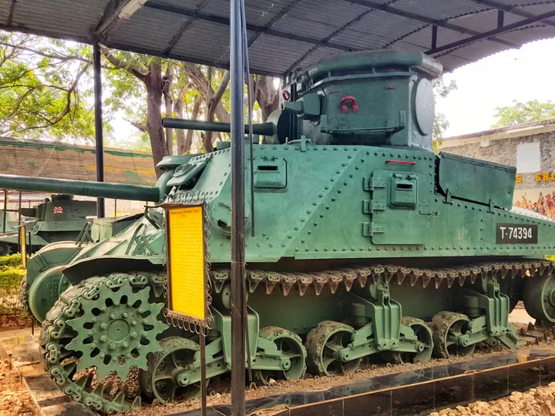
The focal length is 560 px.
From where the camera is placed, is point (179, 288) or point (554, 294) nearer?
point (179, 288)

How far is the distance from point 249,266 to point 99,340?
1.85 metres

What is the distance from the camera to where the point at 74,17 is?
8.44 m

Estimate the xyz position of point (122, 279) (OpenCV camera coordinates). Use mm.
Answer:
(-1523, 702, 5489)

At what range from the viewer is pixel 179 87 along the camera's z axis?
17534 millimetres

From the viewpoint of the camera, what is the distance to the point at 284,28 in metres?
9.46

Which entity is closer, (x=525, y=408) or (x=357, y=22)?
(x=525, y=408)

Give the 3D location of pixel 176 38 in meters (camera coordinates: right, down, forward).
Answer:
(-1.66, -2.81, 9.23)

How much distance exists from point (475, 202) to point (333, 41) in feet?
13.6

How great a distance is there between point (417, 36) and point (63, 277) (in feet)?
24.2

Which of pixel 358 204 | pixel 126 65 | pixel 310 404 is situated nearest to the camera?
pixel 310 404

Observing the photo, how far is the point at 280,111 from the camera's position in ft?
27.2

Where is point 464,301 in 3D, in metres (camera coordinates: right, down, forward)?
(2.77, 1.39, 8.38)

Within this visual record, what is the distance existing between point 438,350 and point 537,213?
293cm

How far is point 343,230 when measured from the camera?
6.70 m

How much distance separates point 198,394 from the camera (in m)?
6.01

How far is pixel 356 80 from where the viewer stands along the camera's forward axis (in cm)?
772

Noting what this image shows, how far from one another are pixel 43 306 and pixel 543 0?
26.9 feet

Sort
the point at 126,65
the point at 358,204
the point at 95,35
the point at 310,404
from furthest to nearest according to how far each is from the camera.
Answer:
the point at 126,65 > the point at 95,35 > the point at 358,204 > the point at 310,404

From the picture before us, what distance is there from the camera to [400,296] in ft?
26.0

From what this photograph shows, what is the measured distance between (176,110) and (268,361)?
1332 centimetres

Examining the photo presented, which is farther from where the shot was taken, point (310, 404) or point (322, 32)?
point (322, 32)

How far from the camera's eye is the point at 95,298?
532 cm
